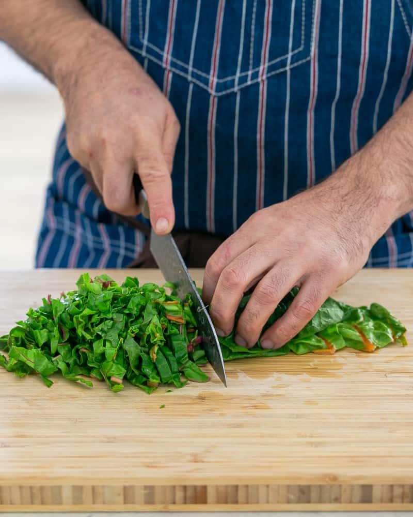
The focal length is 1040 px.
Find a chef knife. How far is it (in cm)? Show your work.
Pixel: (183, 284)
Opposite edges: (134, 174), (226, 385)
Size in pixels = sqrt((226 - 134)^2 + (385 - 174)^2) = 230 px
Real size: about 17.0 cm
Depth = focal length * real size / size in pixels = 1040 * 17.0 / 230 = 76.9 cm
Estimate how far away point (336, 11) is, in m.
0.828
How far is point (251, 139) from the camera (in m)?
0.868
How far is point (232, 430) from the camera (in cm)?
66.3
